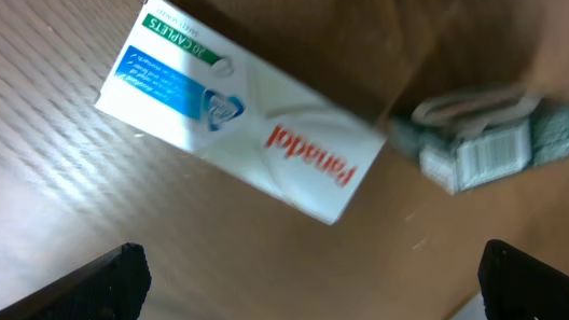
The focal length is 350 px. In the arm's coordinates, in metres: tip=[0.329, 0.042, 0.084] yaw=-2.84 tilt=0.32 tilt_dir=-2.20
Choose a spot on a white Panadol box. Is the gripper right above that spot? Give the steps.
White Panadol box: at (191, 88)
Going straight down, the gripper lands at: (263, 169)
Offset right in the image ≈ -0.029 m
Offset up in the image ≈ 0.038 m
Image right, in the arm's axes = (cos(yaw), sin(yaw)) = (cos(-2.84), sin(-2.84)) = (-0.955, -0.297)
Image up, in the arm's axes = (-sin(yaw), cos(yaw)) = (0.297, -0.955)
Move = offset right × image right + offset up × image up = -0.029 × (-0.955, -0.297) + 0.038 × (0.297, -0.955) = (0.039, -0.028) m
Goal = tip + move = (0.329, 0.042) + (0.039, -0.028) = (0.368, 0.014) m
Distance to move = √(0.039² + (-0.028)²) = 0.048 m
Lined up (within 0.02 m)? 0.048 ≥ 0.02, so no
